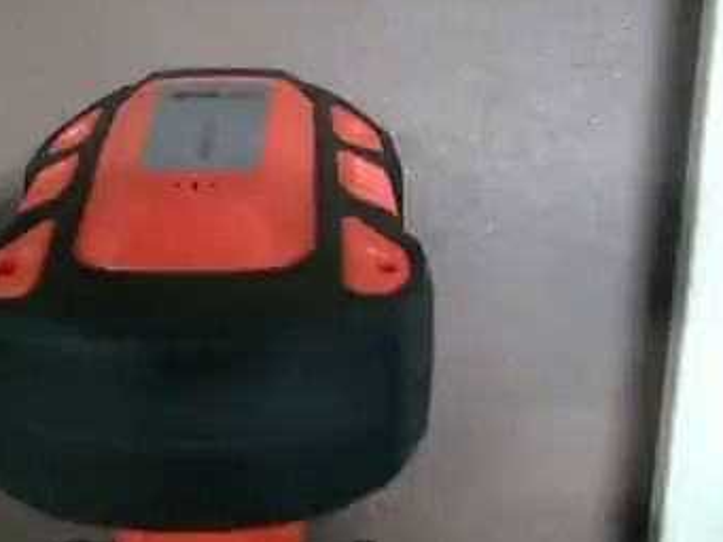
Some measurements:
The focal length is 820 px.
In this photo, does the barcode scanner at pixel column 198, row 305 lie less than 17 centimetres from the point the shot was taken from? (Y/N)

Y

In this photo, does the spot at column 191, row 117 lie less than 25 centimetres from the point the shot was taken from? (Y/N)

Y

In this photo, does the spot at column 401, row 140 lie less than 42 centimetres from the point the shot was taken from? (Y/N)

Y

